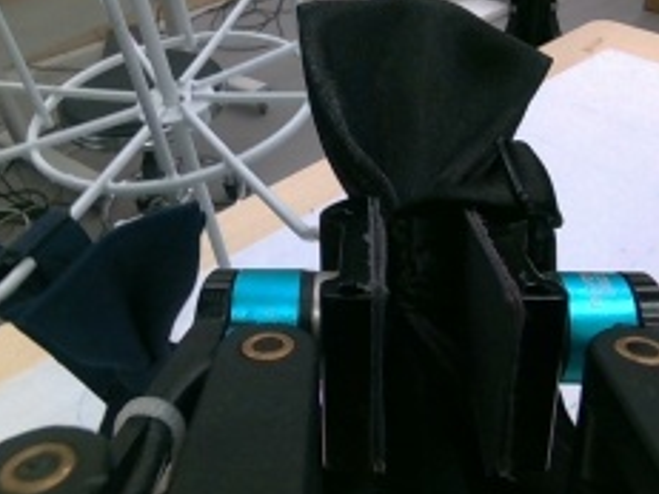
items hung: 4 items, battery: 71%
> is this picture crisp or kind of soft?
it's kind of soft and grainy, with fine details a bit blurry.
> What's the z-distance of the surface at column 437, row 181 from the camera? (in cm) Return JSON.
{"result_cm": 8.8}
> Which object has the greater depth, the surface at column 300, row 361 or the cloth at pixel column 415, row 121? Return JSON.
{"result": "cloth at pixel column 415, row 121"}
> depth check: the surface at column 377, row 358 vs the surface at column 24, row 381, which is farther
Return JSON.
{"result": "surface at column 24, row 381"}
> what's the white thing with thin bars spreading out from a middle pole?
some kind of rack or stand
> Looking at this photo, what's the depth of the surface at column 469, row 415? (in cm) Return JSON.
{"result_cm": 8.5}
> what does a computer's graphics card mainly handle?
rendering images and video
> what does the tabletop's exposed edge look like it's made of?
light wood, or something wood-look
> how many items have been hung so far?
4 items have been hung so far.
